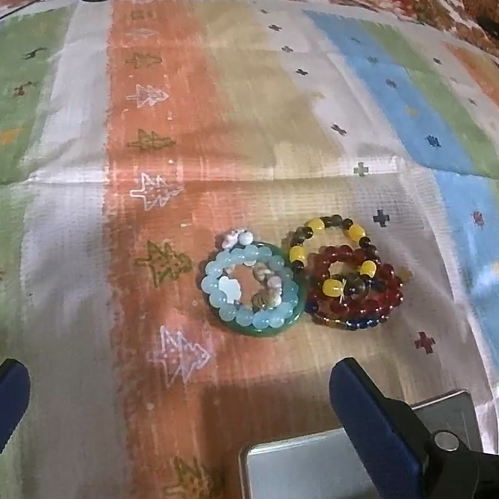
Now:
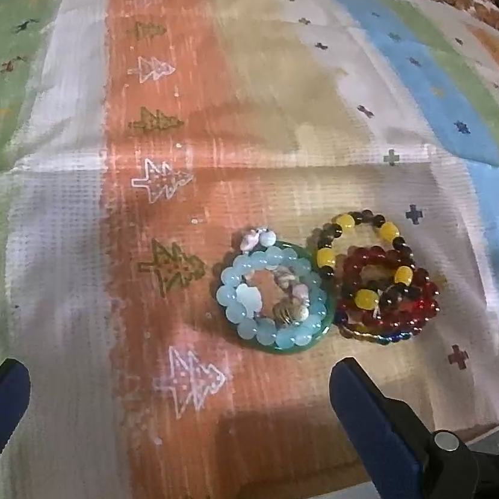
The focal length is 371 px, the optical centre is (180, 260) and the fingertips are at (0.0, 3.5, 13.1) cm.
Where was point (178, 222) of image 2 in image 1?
[170, 226]
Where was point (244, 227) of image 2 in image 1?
[226, 230]
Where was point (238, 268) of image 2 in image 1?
[219, 262]
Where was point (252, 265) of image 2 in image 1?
[232, 260]
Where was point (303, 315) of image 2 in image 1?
[276, 302]
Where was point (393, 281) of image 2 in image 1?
[359, 274]
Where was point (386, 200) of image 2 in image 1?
[356, 206]
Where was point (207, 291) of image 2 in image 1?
[194, 283]
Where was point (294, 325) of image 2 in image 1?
[268, 310]
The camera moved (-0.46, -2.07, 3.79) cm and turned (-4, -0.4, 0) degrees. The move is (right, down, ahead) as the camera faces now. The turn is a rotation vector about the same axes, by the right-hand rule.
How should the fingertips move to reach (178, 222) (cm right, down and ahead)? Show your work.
Match in image 1: (170, 226)
Lens distortion: small
Without the rotation = (170, 226) rotated by (4, 0.4, 0) degrees = (173, 200)
Parallax in y = 200 - 222 = -22 px
Pixels from centre = 200 - 260 = -60 px
Depth = (focal length * move down - pixels from centre * move ahead) / parallax = (371 * (-2.07) - (-60) * 3.79) / (-22) = (-767.97 - (-227.4)) / (-22) = -540.57 / (-22) = 24.6 cm
Right of the camera = (x - centre x) * depth / focal length = (178 - 180) * 24.6 / 371 = -0.1 cm
Down from the camera = (y - centre y) * depth / focal length = (222 - 260) * 24.6 / 371 = -2.5 cm
From the fingertips = (right, down, depth) - fingertips = (-0.1, -2.5, 24.6) - (0.0, 3.5, 13.1) = (-0.1, -6.0, 11.5) cm
Is that point where the fingertips would close? no
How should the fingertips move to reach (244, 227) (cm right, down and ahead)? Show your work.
Match in image 1: (226, 230)
Lens distortion: small
Without the rotation = (226, 230) rotated by (4, 0.4, 0) degrees = (229, 204)
Parallax in y = 204 - 227 = -23 px
Pixels from centre = 204 - 260 = -56 px
Depth = (focal length * move down - pixels from centre * move ahead) / parallax = (371 * (-2.07) - (-56) * 3.79) / (-23) = (-767.97 - (-212.24)) / (-23) = -555.73 / (-23) = 24.2 cm
Right of the camera = (x - centre x) * depth / focal length = (244 - 180) * 24.2 / 371 = 4.2 cm
Down from the camera = (y - centre y) * depth / focal length = (227 - 260) * 24.2 / 371 = -2.2 cm
From the fingertips = (right, down, depth) - fingertips = (4.2, -2.2, 24.2) - (0.0, 3.5, 13.1) = (4.2, -5.7, 11.1) cm
Is that point where the fingertips would close? no
